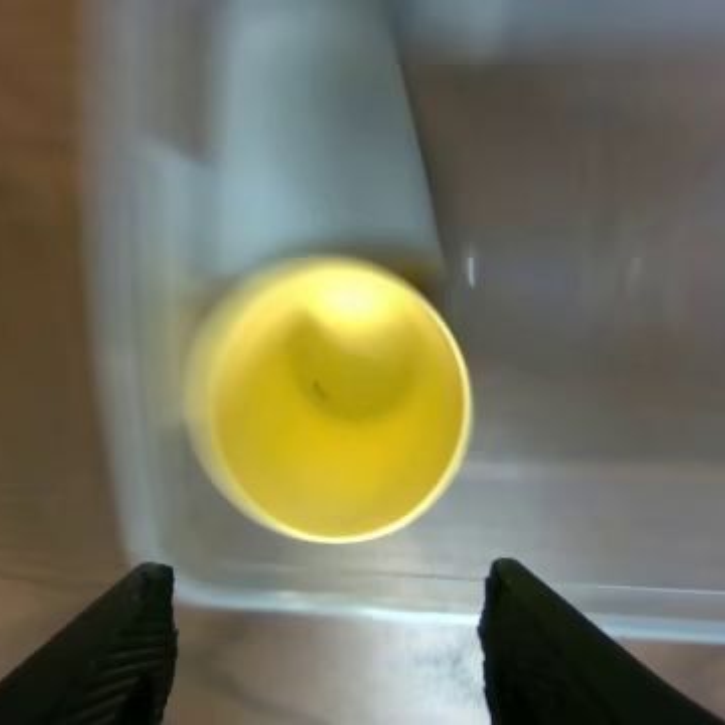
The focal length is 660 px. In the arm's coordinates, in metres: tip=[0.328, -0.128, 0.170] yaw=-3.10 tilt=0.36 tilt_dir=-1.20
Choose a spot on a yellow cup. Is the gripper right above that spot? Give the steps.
Yellow cup: at (329, 379)
Where the gripper would land: (362, 395)
Offset right in the image ≈ -0.013 m
Offset up in the image ≈ 0.010 m
Image right, in the arm's axes = (cos(yaw), sin(yaw)) = (cos(-3.10), sin(-3.10)) = (-0.999, -0.042)
Image up, in the arm's axes = (-sin(yaw), cos(yaw)) = (0.042, -0.999)
Move = offset right × image right + offset up × image up = -0.013 × (-0.999, -0.042) + 0.010 × (0.042, -0.999) = (0.013, -0.009) m
New position = tip + move = (0.328, -0.128) + (0.013, -0.009) = (0.341, -0.137) m
Length of the move = √(0.013² + (-0.009)²) = 0.016 m
Lined up (within 0.02 m)? 0.016 < 0.02, so yes
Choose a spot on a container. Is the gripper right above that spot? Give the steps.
Container: at (691, 160)
Where the gripper would land: (362, 395)
Offset right in the image ≈ 0.122 m
Offset up in the image ≈ 0.094 m
Image right, in the arm's axes = (cos(yaw), sin(yaw)) = (cos(-3.10), sin(-3.10)) = (-0.999, -0.042)
Image up, in the arm's axes = (-sin(yaw), cos(yaw)) = (0.042, -0.999)
Move = offset right × image right + offset up × image up = 0.122 × (-0.999, -0.042) + 0.094 × (0.042, -0.999) = (-0.118, -0.099) m
New position = tip + move = (0.328, -0.128) + (-0.118, -0.099) = (0.210, -0.227) m
Length of the move = √((-0.118)² + (-0.099)²) = 0.154 m
Lined up (within 0.02 m)? 0.154 ≥ 0.02, so no
